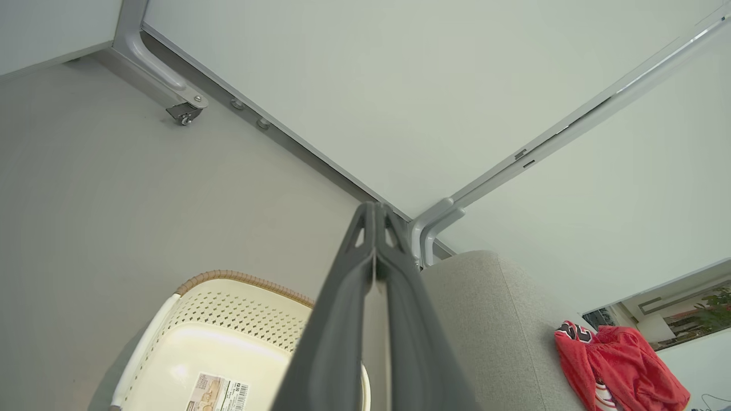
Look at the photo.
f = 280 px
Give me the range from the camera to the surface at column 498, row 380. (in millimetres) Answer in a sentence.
That's 459 mm.
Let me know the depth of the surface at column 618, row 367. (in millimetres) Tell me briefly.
About 443 mm from the camera.
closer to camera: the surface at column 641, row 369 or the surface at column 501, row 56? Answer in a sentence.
The surface at column 641, row 369 is closer to the camera.
